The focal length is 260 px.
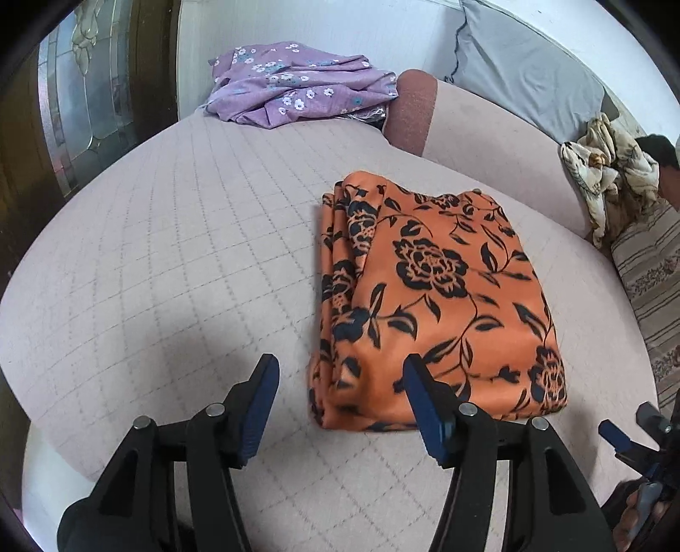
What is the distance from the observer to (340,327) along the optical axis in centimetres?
17.0

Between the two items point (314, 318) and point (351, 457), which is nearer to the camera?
point (351, 457)

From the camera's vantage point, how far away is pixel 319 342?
19.7 centimetres

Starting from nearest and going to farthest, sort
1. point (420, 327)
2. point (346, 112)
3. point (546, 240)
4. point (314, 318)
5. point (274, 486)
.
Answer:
point (274, 486)
point (420, 327)
point (314, 318)
point (546, 240)
point (346, 112)

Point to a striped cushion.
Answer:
[655, 289]

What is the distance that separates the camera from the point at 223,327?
187mm

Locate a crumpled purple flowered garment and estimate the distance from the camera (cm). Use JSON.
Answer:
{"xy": [298, 98], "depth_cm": 45.1}

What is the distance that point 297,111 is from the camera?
0.458 meters

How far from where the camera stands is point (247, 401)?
0.078 meters

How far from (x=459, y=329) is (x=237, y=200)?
27.9 centimetres

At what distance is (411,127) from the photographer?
1.709 ft

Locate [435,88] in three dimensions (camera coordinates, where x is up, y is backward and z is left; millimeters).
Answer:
(494, -468, -240)

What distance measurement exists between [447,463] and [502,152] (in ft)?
2.270

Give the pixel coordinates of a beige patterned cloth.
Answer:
(608, 178)

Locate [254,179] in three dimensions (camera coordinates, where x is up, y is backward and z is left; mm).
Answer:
(150, -325, 116)

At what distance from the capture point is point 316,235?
0.273m

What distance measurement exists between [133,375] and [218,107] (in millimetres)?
567

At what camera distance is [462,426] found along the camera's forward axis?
0.067 m

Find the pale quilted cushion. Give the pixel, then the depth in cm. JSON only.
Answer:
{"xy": [191, 276], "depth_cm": 20.8}

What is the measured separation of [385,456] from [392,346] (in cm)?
7.9

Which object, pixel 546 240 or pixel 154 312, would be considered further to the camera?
pixel 546 240
